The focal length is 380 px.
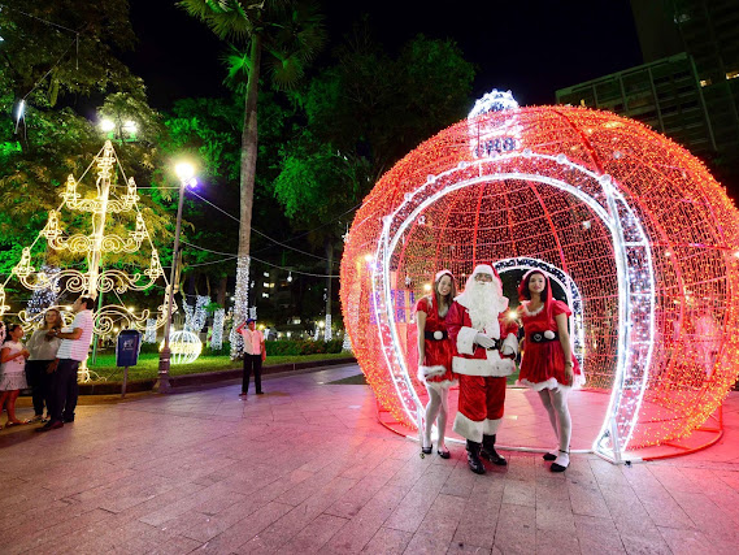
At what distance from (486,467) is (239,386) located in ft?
23.5

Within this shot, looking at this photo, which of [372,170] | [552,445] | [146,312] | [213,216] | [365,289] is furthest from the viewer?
[213,216]

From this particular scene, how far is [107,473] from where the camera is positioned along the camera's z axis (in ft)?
10.9

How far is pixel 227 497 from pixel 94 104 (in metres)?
15.5

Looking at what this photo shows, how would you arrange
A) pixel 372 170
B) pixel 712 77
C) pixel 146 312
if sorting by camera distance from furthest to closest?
pixel 712 77 > pixel 372 170 > pixel 146 312

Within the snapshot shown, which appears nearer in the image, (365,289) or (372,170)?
(365,289)

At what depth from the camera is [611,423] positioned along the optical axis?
3.33 meters

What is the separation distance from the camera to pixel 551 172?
427 centimetres

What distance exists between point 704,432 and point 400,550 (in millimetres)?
4367

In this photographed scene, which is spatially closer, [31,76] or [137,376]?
[137,376]

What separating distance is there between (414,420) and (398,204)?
2542 mm

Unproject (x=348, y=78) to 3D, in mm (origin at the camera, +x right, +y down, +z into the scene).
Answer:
(-804, -7956, 15276)

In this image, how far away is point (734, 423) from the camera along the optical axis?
15.2 ft

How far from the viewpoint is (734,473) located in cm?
293

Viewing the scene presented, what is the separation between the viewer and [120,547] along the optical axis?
2.14m

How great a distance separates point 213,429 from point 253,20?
44.2 ft

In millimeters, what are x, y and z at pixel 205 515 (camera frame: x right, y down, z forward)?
(-1056, 1541, 2508)

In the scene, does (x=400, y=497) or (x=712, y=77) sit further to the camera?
(x=712, y=77)

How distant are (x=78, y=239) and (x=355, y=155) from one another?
10.3 meters

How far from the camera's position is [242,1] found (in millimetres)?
12587

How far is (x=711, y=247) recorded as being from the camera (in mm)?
3728

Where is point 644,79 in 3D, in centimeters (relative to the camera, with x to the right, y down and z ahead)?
(3584, -2565, 4812)

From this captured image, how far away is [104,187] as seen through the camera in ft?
30.0
